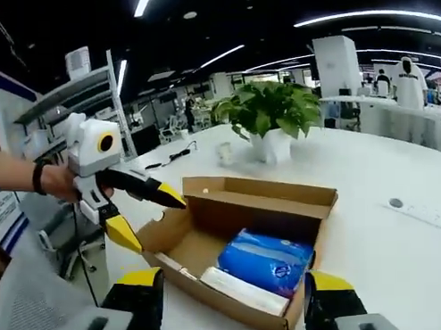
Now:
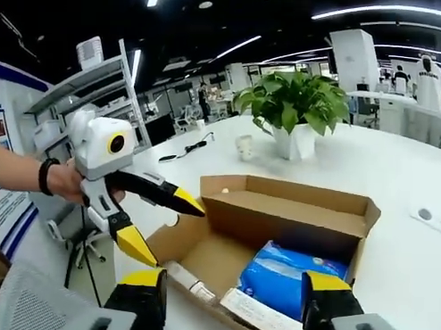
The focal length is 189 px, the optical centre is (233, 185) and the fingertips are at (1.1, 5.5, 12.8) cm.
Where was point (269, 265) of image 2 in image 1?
[243, 247]
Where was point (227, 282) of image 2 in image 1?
[206, 263]
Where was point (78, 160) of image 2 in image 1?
[70, 158]
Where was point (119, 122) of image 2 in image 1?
[108, 124]
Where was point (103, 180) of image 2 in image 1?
[94, 177]
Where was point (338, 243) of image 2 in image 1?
[303, 226]
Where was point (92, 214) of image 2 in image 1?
[84, 207]
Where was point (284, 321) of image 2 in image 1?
[256, 292]
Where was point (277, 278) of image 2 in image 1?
[250, 257]
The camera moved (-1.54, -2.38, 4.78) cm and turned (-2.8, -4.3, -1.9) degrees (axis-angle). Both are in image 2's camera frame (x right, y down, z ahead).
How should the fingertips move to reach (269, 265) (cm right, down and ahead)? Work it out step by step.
In image 1: (243, 247)
Lens distortion: too large to triangulate
Depth ≈ 22.5 cm
Right of the camera ≈ 4.7 cm
Down from the camera ≈ 10.3 cm
Offset = (right, down, depth) - fingertips = (4.7, 10.3, 22.5) - (1.1, 5.5, 12.8) = (3.6, 4.8, 9.7) cm
Is that point where the fingertips would close? no
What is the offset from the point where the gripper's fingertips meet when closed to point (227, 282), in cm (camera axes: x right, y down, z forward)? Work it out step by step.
In image 1: (206, 263)
Lens distortion: too large to triangulate
Depth ≈ 27.6 cm
Right of the camera ≈ -0.9 cm
Down from the camera ≈ 15.7 cm
Offset = (right, down, depth) - fingertips = (-0.9, 15.7, 27.6) - (1.1, 5.5, 12.8) = (-2.0, 10.2, 14.8) cm
Is that point where the fingertips would close? no
